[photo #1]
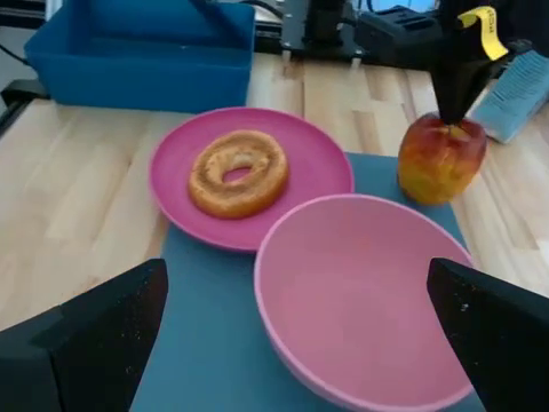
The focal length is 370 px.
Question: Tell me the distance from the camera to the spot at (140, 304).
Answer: 0.087 metres

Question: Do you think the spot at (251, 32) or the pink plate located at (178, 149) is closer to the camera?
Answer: The pink plate located at (178, 149)

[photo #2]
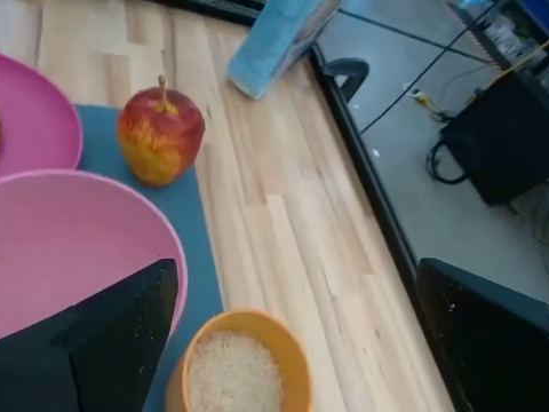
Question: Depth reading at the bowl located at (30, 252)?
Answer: 0.260 metres

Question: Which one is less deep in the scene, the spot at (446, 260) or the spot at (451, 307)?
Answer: The spot at (451, 307)

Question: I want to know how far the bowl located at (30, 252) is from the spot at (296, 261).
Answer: 0.239 metres

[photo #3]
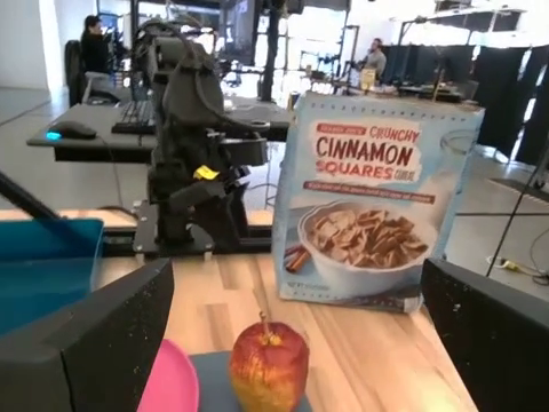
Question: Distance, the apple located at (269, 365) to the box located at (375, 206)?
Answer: 0.239 metres

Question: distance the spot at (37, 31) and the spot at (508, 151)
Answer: 6.333 metres

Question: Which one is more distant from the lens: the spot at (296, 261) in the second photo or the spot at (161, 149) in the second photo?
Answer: The spot at (296, 261) in the second photo

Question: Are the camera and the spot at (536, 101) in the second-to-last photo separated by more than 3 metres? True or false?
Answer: False

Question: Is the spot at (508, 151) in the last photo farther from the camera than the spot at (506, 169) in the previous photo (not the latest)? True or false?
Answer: True

